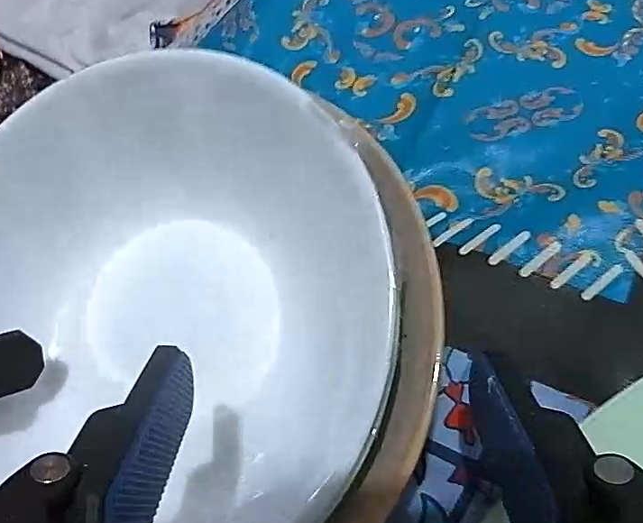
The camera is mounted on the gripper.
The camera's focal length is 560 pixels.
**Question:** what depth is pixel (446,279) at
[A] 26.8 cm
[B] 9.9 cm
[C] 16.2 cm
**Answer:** C

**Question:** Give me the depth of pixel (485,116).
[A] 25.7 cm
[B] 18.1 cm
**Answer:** B

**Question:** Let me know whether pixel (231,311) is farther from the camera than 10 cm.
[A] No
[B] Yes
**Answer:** B

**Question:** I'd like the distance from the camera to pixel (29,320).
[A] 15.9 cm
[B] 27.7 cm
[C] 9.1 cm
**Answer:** A

